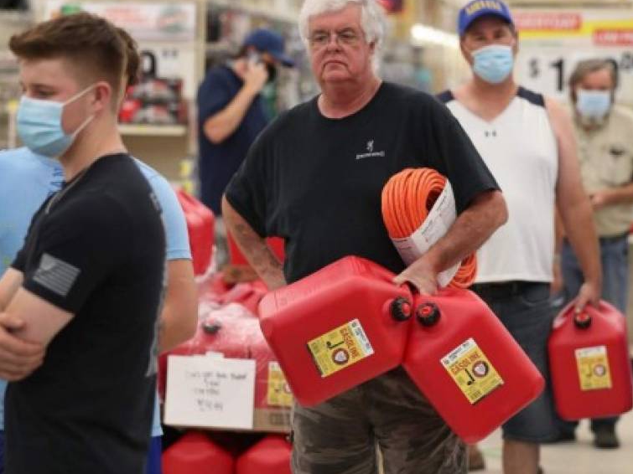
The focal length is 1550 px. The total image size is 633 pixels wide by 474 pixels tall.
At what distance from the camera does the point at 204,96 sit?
23.4 ft

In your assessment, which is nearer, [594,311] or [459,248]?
[459,248]

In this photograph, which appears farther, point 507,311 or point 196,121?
point 196,121

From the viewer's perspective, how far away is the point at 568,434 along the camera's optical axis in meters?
6.97

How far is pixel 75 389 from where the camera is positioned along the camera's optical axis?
2396 millimetres

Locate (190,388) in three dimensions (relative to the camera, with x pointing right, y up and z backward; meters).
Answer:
(-0.41, -0.49, -5.07)

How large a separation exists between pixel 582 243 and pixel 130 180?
8.44ft

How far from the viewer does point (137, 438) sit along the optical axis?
97.5 inches

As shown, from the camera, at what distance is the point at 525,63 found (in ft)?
27.2

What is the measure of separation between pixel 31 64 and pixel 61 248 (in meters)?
0.36

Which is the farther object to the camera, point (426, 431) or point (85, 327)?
point (426, 431)

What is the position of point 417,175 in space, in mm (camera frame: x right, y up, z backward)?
(220, 135, -3393)

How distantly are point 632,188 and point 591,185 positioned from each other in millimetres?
183

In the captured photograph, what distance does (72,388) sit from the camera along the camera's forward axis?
240 cm

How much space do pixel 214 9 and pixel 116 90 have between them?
6.32 metres

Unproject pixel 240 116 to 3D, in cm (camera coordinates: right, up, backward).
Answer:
(-34, 54, -700)

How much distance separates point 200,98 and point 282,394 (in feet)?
8.15

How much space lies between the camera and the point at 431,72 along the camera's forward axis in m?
17.1

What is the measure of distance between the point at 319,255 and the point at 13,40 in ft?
3.73

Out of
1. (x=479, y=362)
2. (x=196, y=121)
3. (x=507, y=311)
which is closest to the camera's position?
(x=479, y=362)

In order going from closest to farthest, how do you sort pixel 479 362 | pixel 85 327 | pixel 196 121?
pixel 85 327, pixel 479 362, pixel 196 121

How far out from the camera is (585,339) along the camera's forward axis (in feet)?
15.5

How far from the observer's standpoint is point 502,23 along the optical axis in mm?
4762
